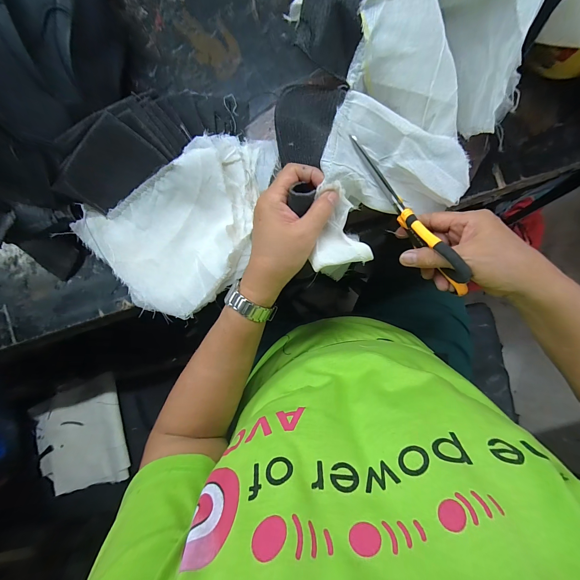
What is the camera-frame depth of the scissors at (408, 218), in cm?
29.3
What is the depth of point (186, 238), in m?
0.31
